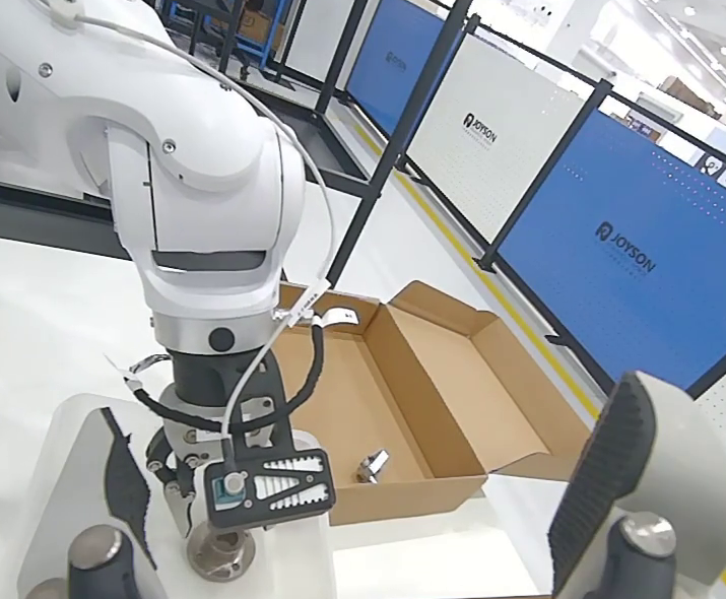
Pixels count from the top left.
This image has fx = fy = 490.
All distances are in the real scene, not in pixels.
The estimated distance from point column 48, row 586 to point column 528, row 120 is two hundred eighty-three centimetres.
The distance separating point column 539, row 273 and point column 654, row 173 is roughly sixty-five centimetres.
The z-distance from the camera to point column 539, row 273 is two hundred thirty-four centimetres.
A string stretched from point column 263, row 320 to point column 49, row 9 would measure eighteen centimetres.
